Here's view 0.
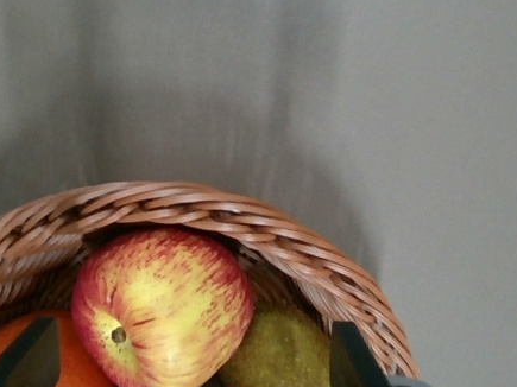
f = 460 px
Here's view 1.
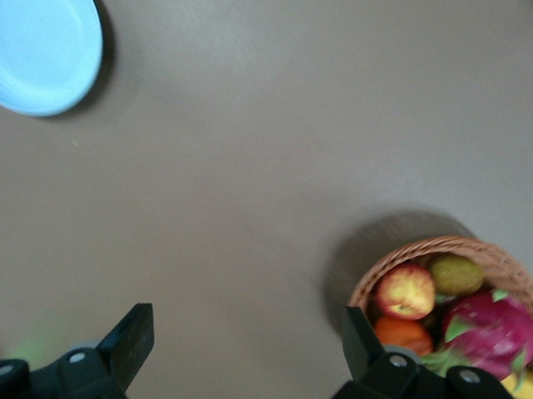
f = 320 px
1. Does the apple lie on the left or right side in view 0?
left
